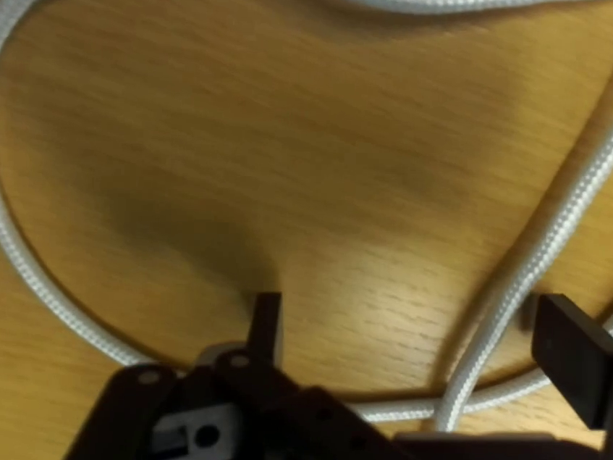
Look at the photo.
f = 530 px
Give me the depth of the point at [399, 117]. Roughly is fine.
~0.15 m
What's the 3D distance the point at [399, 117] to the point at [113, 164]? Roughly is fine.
~0.08 m
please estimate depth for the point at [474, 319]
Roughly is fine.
~0.17 m
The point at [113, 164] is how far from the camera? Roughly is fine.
~0.15 m
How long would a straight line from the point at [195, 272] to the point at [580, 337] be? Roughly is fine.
~0.11 m
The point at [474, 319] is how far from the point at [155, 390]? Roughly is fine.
~0.11 m
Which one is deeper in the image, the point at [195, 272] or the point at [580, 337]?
The point at [195, 272]
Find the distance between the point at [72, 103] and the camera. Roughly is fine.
~0.15 m
